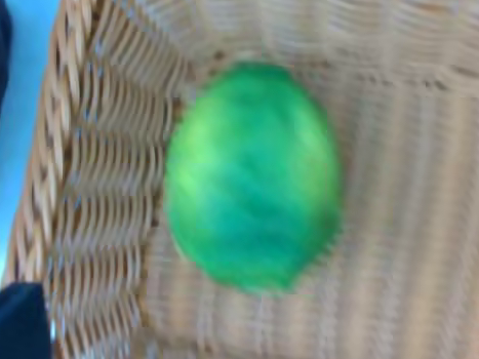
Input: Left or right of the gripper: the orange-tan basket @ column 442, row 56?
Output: From what I can see, right.
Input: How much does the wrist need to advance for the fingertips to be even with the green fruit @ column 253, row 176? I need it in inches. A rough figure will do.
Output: 3 in.
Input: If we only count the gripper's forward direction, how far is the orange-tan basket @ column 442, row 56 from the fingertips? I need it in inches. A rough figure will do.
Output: Still 5 in.
